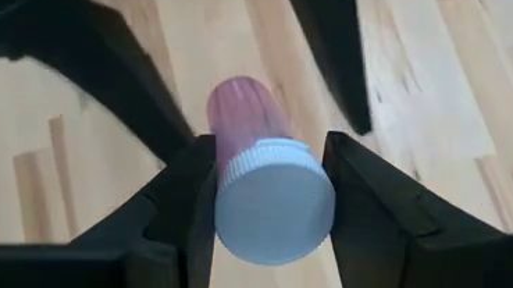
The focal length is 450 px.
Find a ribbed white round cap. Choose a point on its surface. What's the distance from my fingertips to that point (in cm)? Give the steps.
Where the fingertips would meet: pixel (265, 155), depth: about 10.9 cm
Ribbed white round cap: pixel (275, 198), depth: about 8.9 cm
Ahead = object depth - fingertip depth = 8.9 - 10.9 = -2.0 cm
Right of the fingertips: about 0.0 cm
Down from the fingertips: about 0.5 cm
Total distance = sqrt(ahead^2 + right^2 + down^2) = sqrt((-2.0)^2 + 0.0^2 + 0.5^2) = 2.1 cm
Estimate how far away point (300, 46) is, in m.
0.435
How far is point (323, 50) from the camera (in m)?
0.126
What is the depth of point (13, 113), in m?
0.455
